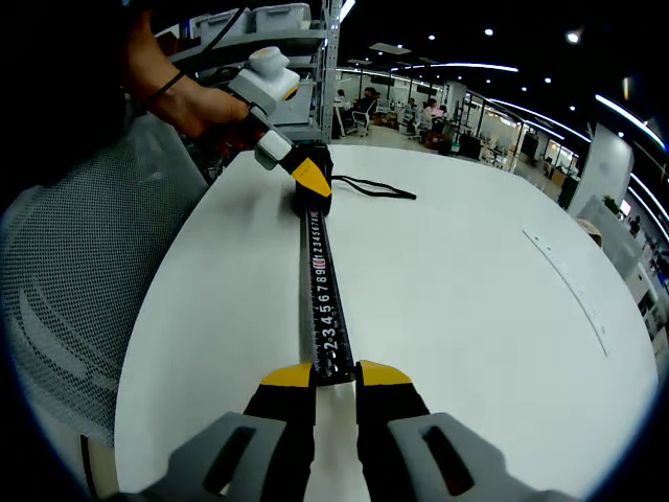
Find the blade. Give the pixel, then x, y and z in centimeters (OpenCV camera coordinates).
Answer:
(323,302), at (-1.0, 3.0, 15.0)

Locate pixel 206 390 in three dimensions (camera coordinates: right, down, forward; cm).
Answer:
(-9.3, 9.3, 11.6)

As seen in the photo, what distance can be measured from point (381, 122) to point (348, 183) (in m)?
5.815

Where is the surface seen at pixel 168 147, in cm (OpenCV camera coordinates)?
(-28.8, -18.9, 25.9)

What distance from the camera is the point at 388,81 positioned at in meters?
4.513

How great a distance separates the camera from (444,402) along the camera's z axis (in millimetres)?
120

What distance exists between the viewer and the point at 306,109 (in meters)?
1.005

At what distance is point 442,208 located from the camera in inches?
12.90

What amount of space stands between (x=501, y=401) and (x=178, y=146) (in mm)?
547

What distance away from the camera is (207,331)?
0.152 metres

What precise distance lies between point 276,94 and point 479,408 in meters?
0.380

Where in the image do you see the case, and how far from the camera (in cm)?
(308, 199), 25.8 cm

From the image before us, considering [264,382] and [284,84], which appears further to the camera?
[284,84]

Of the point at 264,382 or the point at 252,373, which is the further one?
the point at 252,373

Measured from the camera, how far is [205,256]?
21.6cm

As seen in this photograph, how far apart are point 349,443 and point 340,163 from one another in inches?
18.52

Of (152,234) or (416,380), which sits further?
(152,234)

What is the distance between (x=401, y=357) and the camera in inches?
5.85

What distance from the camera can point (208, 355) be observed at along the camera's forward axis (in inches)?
5.38
